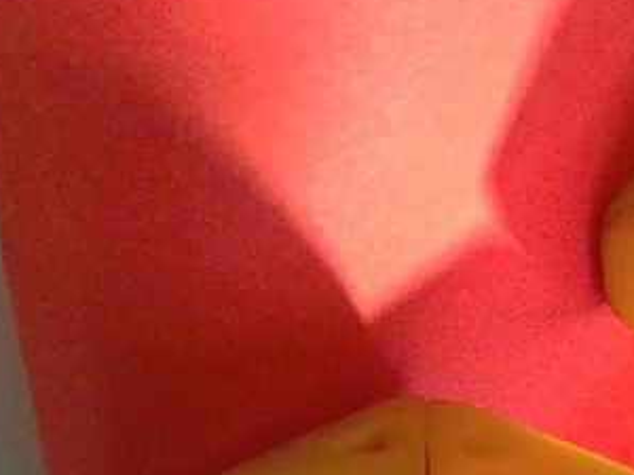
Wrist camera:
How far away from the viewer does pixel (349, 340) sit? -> Approximately 8.9cm
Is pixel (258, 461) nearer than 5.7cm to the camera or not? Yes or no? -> No
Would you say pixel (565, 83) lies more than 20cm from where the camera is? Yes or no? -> No
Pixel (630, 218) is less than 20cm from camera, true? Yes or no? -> Yes
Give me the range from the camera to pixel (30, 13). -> Approximately 6.8cm
